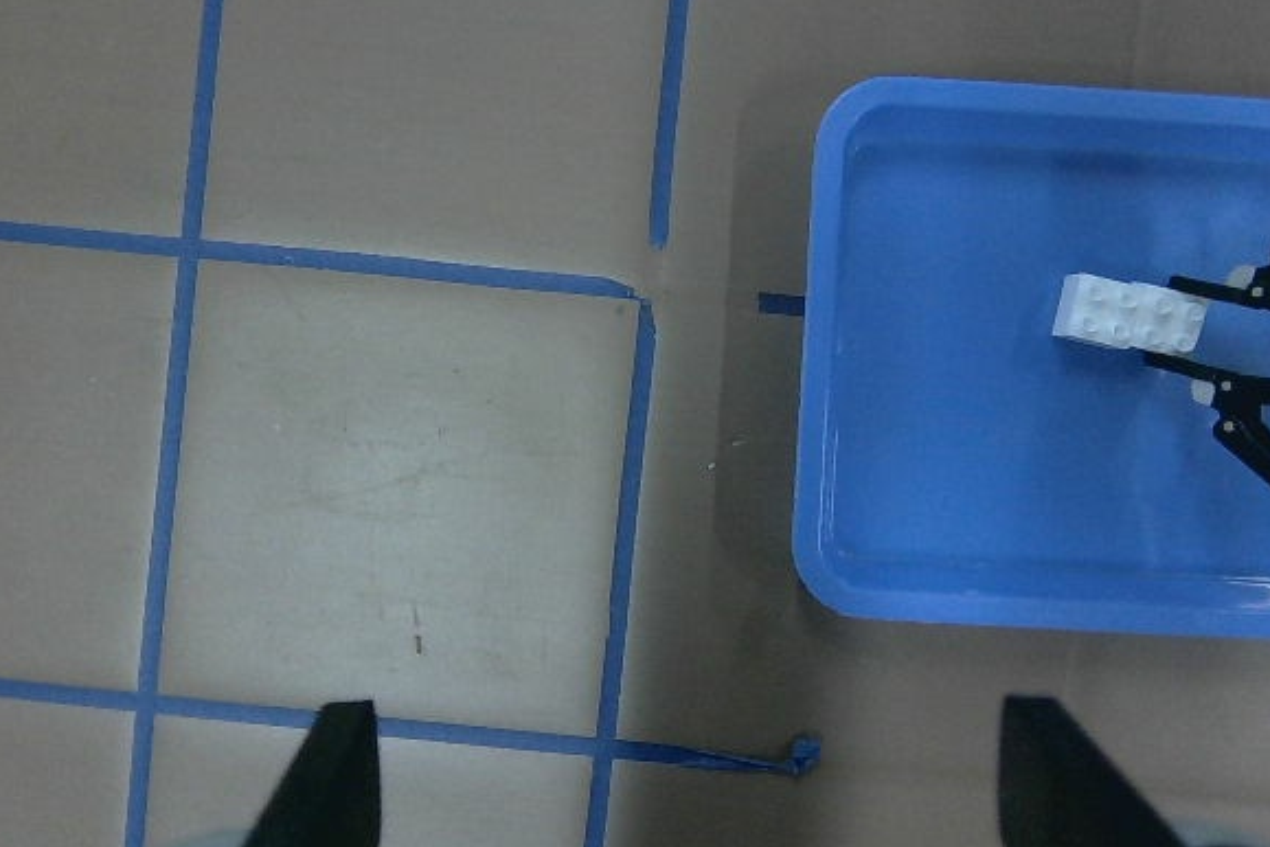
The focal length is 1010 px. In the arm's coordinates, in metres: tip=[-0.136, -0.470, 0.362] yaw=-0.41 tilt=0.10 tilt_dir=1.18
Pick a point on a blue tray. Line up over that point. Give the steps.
Blue tray: at (996, 472)
Where the gripper would land: (642, 448)
Gap right in the picture ≈ 0.184 m
Gap up in the picture ≈ -0.014 m
Picture right, in the arm's axes = (cos(yaw), sin(yaw)) = (cos(-0.41), sin(-0.41)) = (0.917, -0.399)
Picture up, in the arm's axes = (-sin(yaw), cos(yaw)) = (0.399, 0.917)
Move = gap right * picture right + gap up * picture up = 0.184 * (0.917, -0.399) + (-0.014) * (0.399, 0.917) = (0.163, -0.086) m
Target = tip + move = (-0.136, -0.470) + (0.163, -0.086) = (0.027, -0.556) m
Length of the move = sqrt(0.163^2 + (-0.086)^2) = 0.184 m
Lined up before moving (within 0.02 m)? 0.184 >= 0.02, so no
